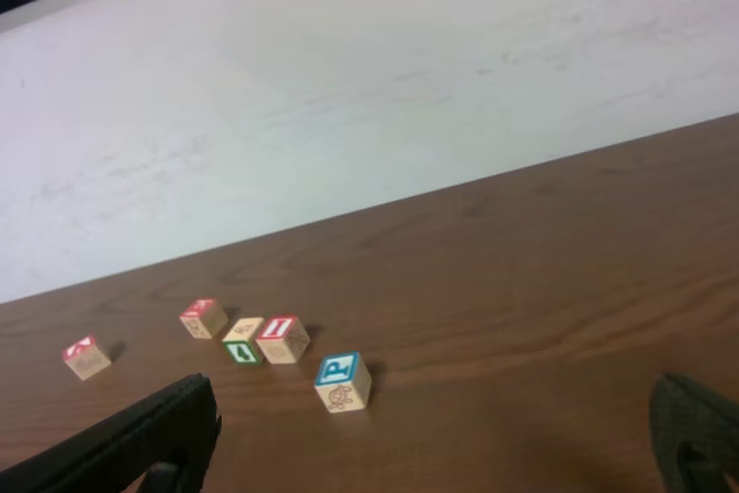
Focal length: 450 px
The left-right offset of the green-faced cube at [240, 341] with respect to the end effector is 16.8 centimetres left.
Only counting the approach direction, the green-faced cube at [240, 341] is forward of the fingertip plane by 25.1 centimetres.
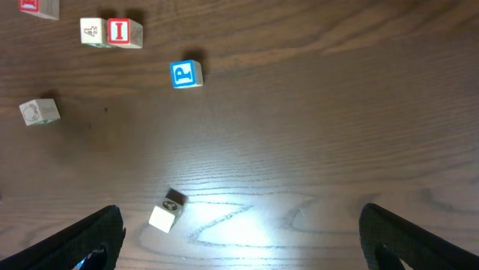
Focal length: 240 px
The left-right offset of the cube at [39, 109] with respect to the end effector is 27.6 centimetres left.
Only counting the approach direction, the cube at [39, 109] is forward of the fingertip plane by 24.3 centimetres.
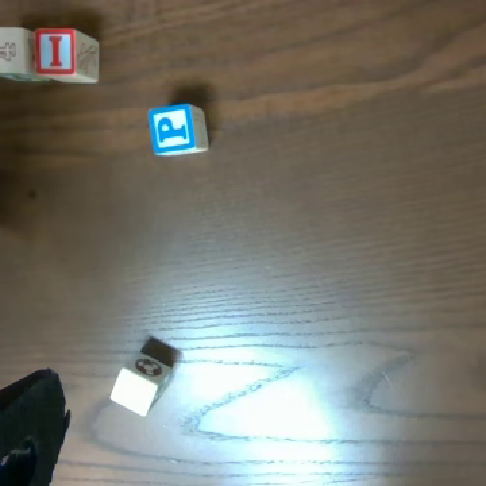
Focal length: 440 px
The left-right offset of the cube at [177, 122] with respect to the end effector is 6.3 centimetres left.
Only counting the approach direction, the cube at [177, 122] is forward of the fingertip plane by 22.1 centimetres.
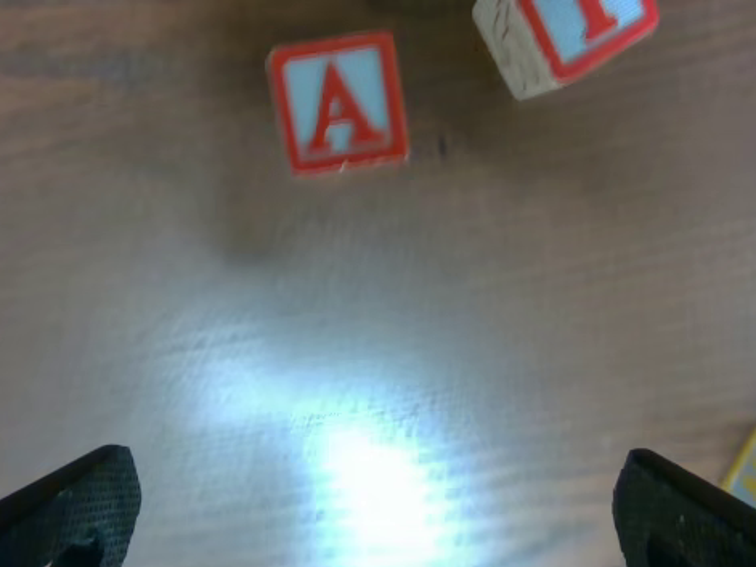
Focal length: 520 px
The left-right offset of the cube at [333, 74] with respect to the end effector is 0.8 centimetres left.
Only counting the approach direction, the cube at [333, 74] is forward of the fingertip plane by 6.0 centimetres.
